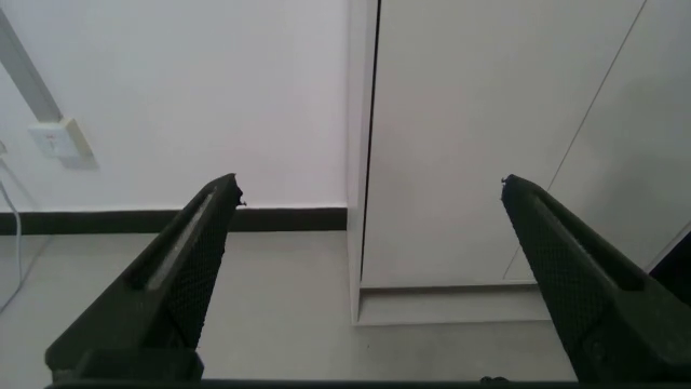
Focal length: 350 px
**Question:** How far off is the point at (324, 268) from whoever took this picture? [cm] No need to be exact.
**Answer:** Estimated at 83 centimetres.

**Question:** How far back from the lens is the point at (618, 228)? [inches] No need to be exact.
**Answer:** I'd say 22 inches.

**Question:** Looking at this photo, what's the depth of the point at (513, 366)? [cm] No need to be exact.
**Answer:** Estimated at 68 centimetres.

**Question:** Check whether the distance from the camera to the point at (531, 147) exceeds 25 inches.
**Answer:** No.

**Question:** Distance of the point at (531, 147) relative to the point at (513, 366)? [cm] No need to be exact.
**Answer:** 47 centimetres or so.

